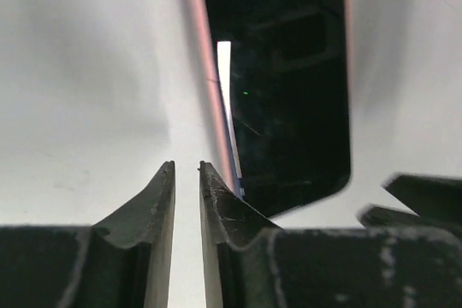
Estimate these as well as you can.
[INFO] approach-axis distance from the gripper tips to the phone near column 282, row 68: 50 mm
[INFO] lateral move to align with the phone near column 282, row 68: 49 mm to the right
